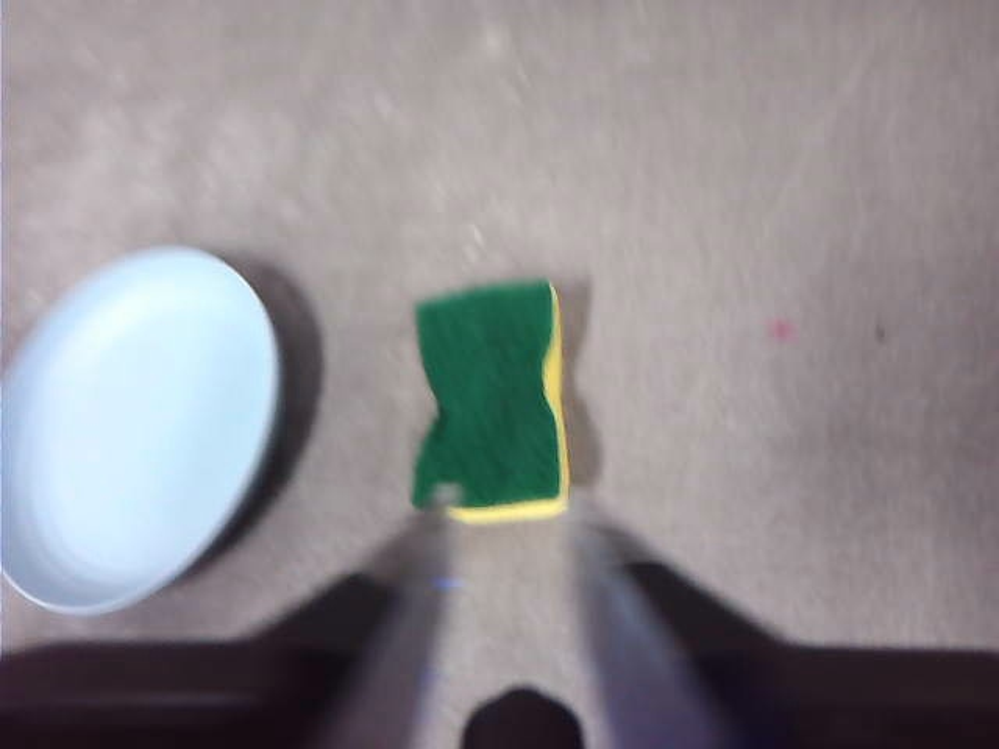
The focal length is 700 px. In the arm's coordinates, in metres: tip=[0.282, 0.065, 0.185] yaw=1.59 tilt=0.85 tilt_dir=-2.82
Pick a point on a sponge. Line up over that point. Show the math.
Sponge: at (490, 339)
Spot straight below the gripper: (647, 610)
Error right in the picture: about -0.057 m
Error up in the picture: about 0.112 m
Picture right, in the arm's axes = (cos(yaw), sin(yaw)) = (cos(1.59), sin(1.59)) = (-0.019, 1.000)
Picture up, in the arm's axes = (-sin(yaw), cos(yaw)) = (-1.000, -0.019)
Move = error right * picture right + error up * picture up = -0.057 * (-0.019, 1.000) + 0.112 * (-1.000, -0.019) = (-0.111, -0.059) m
Goal = tip + move = (0.282, 0.065) + (-0.111, -0.059) = (0.171, 0.006) m
Length of the move = sqrt((-0.111)^2 + (-0.059)^2) = 0.126 m
Lined up already (within 0.02 m)? 0.126 >= 0.02, so no
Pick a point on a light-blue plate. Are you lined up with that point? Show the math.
Light-blue plate: at (141, 390)
Spot straight below the gripper: (647, 610)
Error right in the picture: about -0.285 m
Error up in the picture: about 0.127 m
Picture right, in the arm's axes = (cos(yaw), sin(yaw)) = (cos(1.59), sin(1.59)) = (-0.019, 1.000)
Picture up, in the arm's axes = (-sin(yaw), cos(yaw)) = (-1.000, -0.019)
Move = error right * picture right + error up * picture up = -0.285 * (-0.019, 1.000) + 0.127 * (-1.000, -0.019) = (-0.122, -0.287) m
Goal = tip + move = (0.282, 0.065) + (-0.122, -0.287) = (0.160, -0.222) m
Length of the move = sqrt((-0.122)^2 + (-0.287)^2) = 0.312 m
Lined up (within 0.02 m)? 0.312 >= 0.02, so no
